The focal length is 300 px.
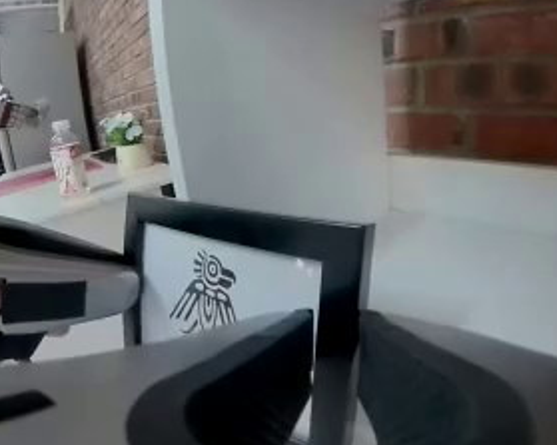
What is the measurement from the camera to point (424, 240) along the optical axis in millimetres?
260

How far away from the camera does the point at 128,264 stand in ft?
0.58

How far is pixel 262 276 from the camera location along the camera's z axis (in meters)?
0.13

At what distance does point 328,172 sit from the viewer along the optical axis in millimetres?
250

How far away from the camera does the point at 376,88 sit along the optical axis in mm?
271

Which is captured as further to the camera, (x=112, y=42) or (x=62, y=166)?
(x=112, y=42)

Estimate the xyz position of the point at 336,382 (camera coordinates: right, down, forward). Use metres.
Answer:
(0.022, 0.066, 0.119)

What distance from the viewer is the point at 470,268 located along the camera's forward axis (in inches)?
8.20

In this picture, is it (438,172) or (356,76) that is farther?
(438,172)

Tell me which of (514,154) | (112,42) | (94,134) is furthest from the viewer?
(94,134)

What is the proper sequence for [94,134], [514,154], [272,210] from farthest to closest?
[94,134], [514,154], [272,210]

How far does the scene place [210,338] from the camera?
0.10 metres

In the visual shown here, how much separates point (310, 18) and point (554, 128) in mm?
283

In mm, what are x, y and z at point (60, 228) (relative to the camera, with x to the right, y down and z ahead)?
(-496, 30, 645)

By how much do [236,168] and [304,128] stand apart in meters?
0.07

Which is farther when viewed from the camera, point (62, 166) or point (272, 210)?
point (62, 166)

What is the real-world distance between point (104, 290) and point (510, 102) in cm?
39.6

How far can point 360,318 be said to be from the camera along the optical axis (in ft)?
0.36

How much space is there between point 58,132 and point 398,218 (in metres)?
0.75

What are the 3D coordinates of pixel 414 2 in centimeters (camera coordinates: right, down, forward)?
(16.2, -27.1, 28.5)

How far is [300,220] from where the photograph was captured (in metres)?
0.12

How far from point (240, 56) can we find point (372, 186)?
0.629 feet

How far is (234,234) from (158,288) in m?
0.06
